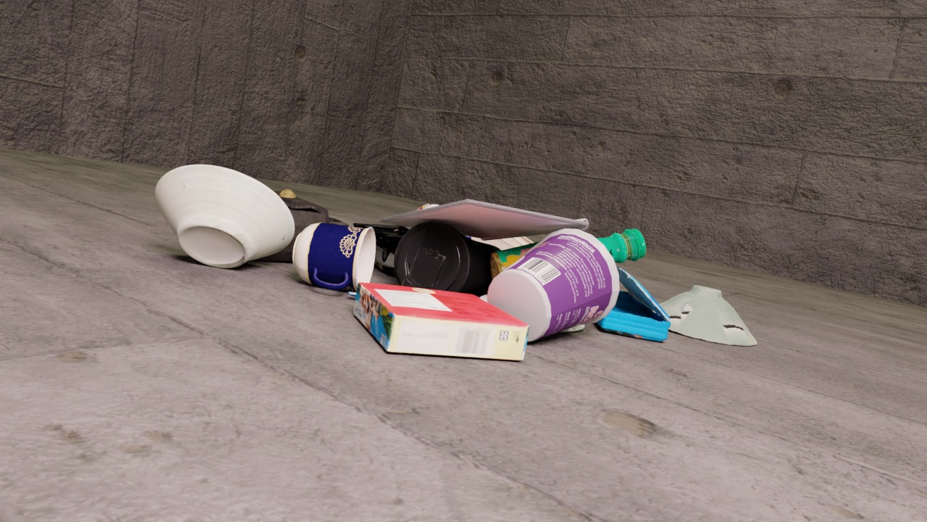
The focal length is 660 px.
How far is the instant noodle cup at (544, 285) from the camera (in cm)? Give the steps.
Edges: (509, 314), (601, 242)
True size ≈ 13.6 cm
Size in the image = sqrt((601 - 509)^2 + (314 - 242)^2) = 117 px
Depth = focal length * true size / size in the image = 660 * 13.6 / 117 = 76.7 cm
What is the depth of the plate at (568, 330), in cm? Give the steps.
Edges: (479, 298), (582, 330)
True size ≈ 14.4 cm
Size in the image = sqrt((582 - 479)^2 + (330 - 298)^2) = 108 px
Depth = focal length * true size / size in the image = 660 * 14.4 / 108 = 88.0 cm
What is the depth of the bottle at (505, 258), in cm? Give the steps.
Edges: (490, 265), (646, 243)
True size ≈ 21.5 cm
Size in the image = sqrt((646 - 490)^2 + (265 - 243)^2) = 158 px
Depth = focal length * true size / size in the image = 660 * 21.5 / 158 = 89.8 cm
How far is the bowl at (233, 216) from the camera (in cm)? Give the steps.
Edges: (162, 214), (292, 214)
True size ≈ 16.4 cm
Size in the image = 292 - 162 = 130 px
Depth = focal length * true size / size in the image = 660 * 16.4 / 130 = 83.3 cm
